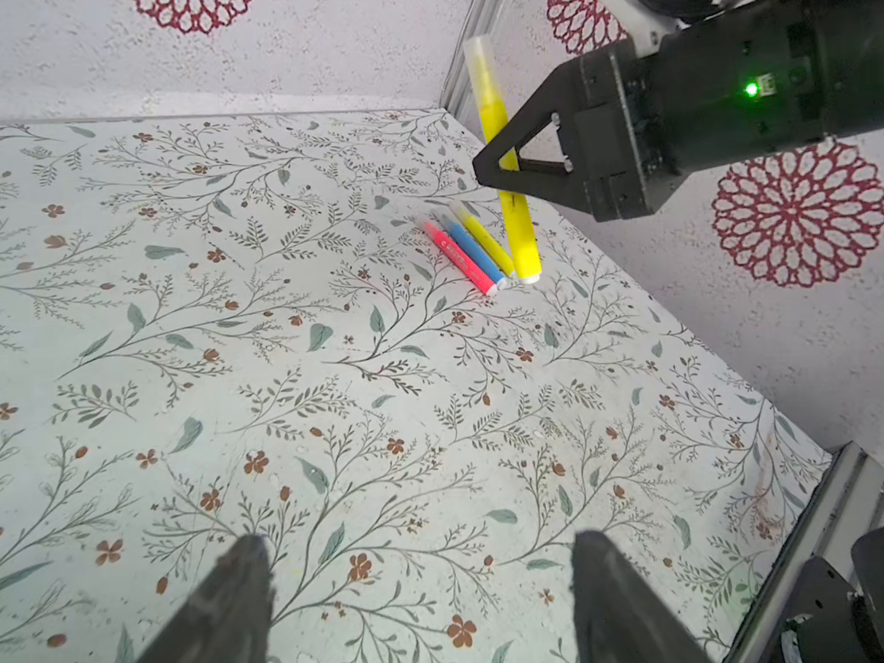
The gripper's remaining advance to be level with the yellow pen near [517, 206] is two hundred twenty-four millimetres.
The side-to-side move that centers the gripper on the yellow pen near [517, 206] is fifty-seven millimetres right.
